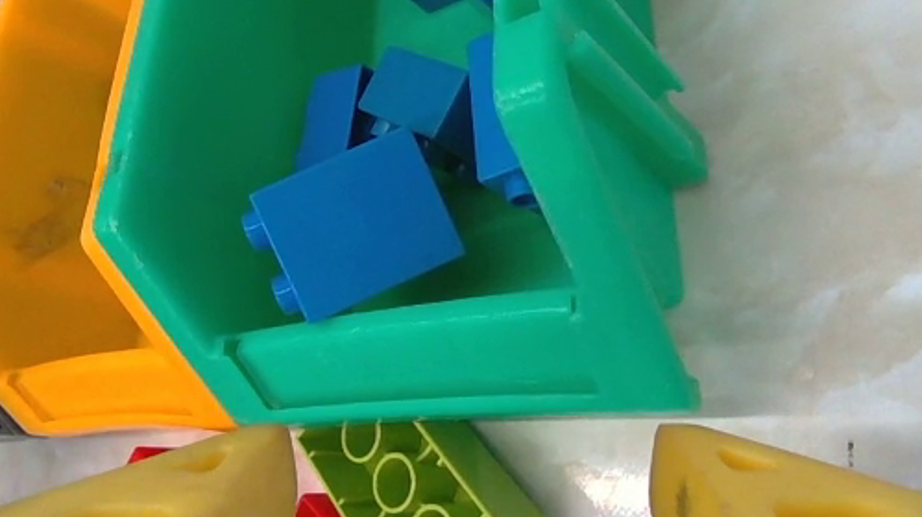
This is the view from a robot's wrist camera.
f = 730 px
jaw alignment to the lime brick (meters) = 0.01 left; 0.06 down
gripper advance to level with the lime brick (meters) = 0.05
